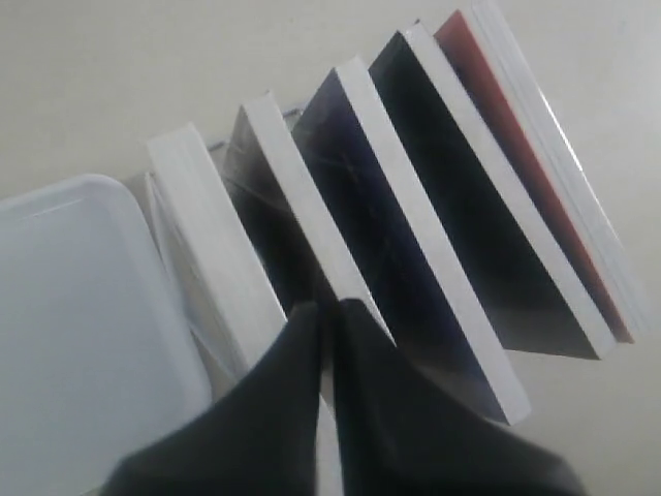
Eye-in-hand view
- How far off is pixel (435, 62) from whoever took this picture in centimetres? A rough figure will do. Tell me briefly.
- Maybe 19 cm.
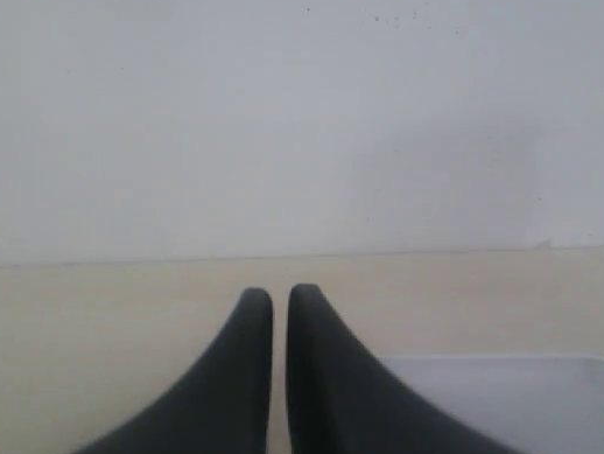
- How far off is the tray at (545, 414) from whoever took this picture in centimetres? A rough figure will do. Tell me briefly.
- Maybe 45 cm.
